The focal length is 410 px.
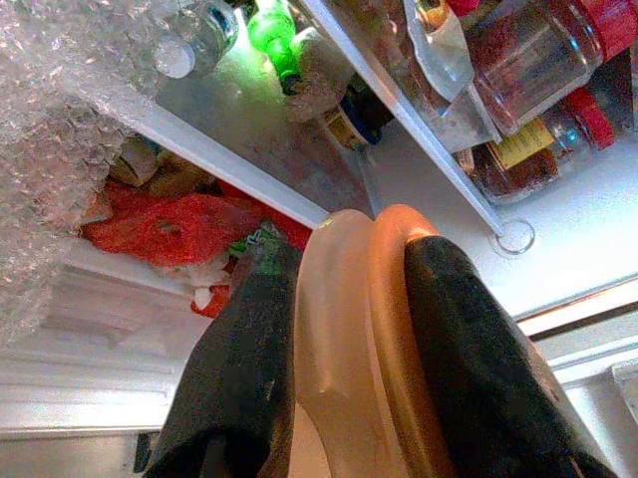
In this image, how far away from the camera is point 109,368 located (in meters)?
0.676

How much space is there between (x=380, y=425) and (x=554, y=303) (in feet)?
1.613

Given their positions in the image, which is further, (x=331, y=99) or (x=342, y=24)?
(x=331, y=99)

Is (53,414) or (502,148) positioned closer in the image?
(502,148)

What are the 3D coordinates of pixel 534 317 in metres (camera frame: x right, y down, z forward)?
(0.260, 0.099, 0.485)

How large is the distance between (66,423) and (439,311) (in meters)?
0.719

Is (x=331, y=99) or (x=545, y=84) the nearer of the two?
(x=545, y=84)

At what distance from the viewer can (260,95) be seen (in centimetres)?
51.5

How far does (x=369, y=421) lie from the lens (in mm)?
68

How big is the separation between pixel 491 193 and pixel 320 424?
0.465 metres

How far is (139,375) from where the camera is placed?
71.4cm

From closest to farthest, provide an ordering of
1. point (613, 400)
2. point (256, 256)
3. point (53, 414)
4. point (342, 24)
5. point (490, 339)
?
1. point (490, 339)
2. point (256, 256)
3. point (342, 24)
4. point (613, 400)
5. point (53, 414)

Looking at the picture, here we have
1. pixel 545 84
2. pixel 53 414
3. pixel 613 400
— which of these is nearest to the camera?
pixel 545 84

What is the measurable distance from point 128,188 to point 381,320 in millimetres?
439

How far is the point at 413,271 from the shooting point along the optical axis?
8.2 cm

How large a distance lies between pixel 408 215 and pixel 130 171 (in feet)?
1.266

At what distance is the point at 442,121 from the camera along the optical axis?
34.7cm

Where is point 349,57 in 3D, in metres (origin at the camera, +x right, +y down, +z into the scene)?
(0.018, -0.108, 0.245)

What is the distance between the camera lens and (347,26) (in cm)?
23.4

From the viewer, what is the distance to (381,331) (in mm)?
73

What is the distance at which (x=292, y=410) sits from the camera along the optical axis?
0.198 ft

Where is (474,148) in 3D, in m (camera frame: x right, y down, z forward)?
(0.180, -0.101, 0.470)
